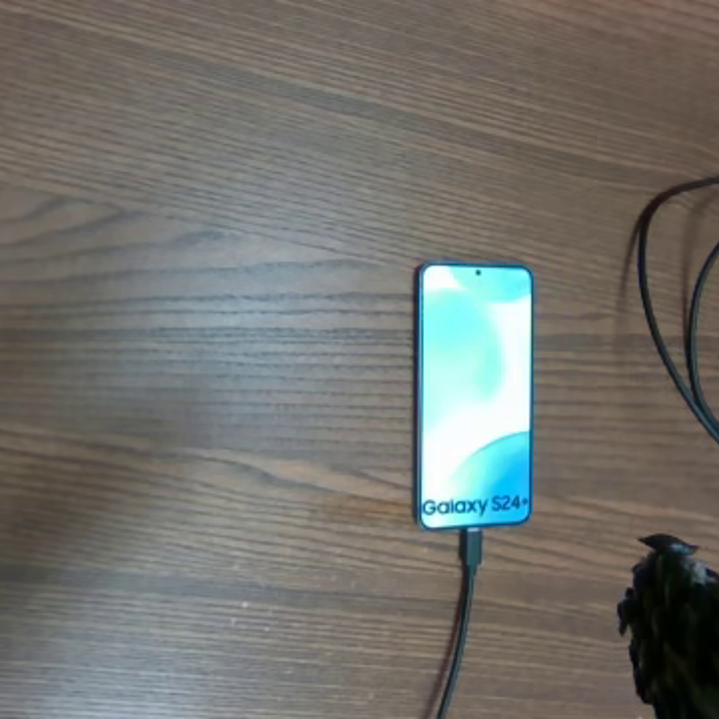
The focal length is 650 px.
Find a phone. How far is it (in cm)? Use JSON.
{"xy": [474, 298], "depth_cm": 38.7}
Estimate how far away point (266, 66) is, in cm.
36.5
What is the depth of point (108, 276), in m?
0.35
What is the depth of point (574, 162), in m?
0.41
